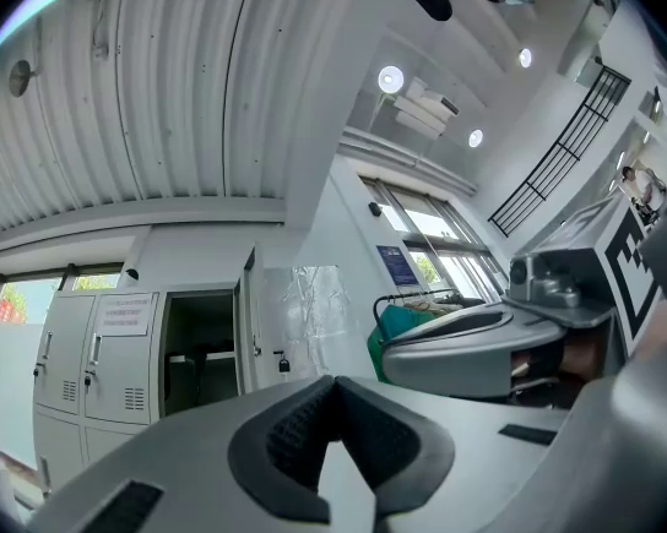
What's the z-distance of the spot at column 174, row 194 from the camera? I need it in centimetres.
117.4 cm
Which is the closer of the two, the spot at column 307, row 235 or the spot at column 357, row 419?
the spot at column 357, row 419
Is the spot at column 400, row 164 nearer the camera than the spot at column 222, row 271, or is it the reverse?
the spot at column 222, row 271
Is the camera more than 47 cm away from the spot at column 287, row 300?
yes
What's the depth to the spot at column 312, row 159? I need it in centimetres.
113.7 cm
